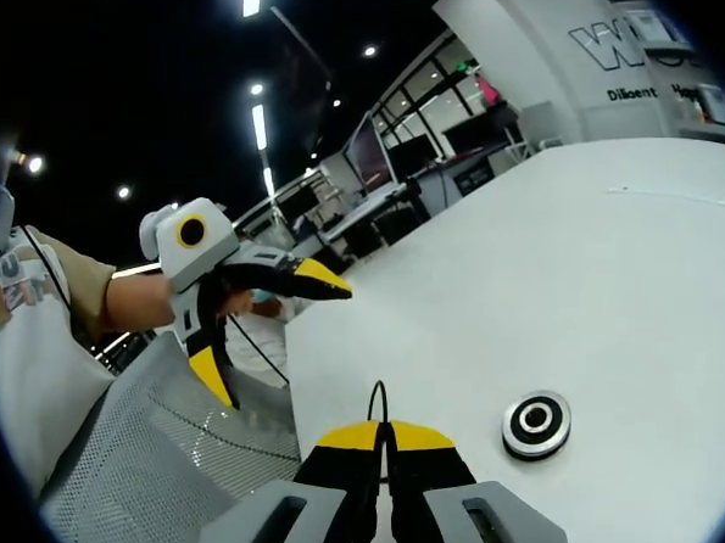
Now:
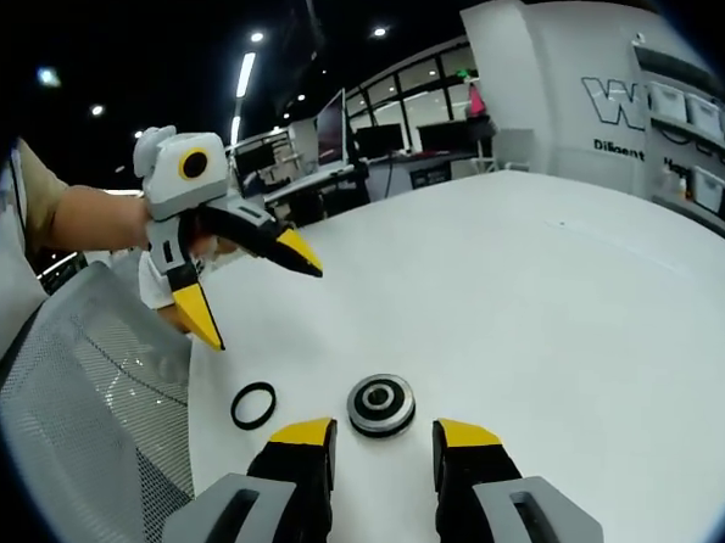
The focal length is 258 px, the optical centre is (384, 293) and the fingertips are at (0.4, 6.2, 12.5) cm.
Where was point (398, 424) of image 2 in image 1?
[556, 445]
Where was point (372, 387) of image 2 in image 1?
[528, 407]
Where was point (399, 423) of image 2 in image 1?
[557, 444]
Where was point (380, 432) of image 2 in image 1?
[538, 456]
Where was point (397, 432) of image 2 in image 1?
[554, 454]
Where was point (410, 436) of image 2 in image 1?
[565, 457]
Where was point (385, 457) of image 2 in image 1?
[543, 481]
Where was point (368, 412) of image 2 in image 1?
[526, 435]
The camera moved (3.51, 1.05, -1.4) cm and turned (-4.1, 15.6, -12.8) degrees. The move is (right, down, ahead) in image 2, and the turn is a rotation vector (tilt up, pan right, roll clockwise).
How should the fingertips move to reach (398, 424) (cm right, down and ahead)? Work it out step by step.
Match in image 1: (556, 445)
Lens distortion: too large to triangulate
Estimated depth ≈ 13.5 cm
Right of the camera ≈ 0.8 cm
Down from the camera ≈ 7.6 cm
From the fingertips = (right, down, depth) - fingertips = (0.8, 7.6, 13.5) - (0.4, 6.2, 12.5) = (0.4, 1.4, 1.0) cm
Between the fingers? maybe
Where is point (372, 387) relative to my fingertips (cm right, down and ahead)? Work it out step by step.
Match in image 1: (528, 407)
Lens distortion: too large to triangulate
Estimated depth ≈ 15.4 cm
Right of the camera ≈ -0.8 cm
Down from the camera ≈ 5.9 cm
From the fingertips = (right, down, depth) - fingertips = (-0.8, 5.9, 15.4) - (0.4, 6.2, 12.5) = (-1.2, -0.3, 2.9) cm
Between the fingers? no
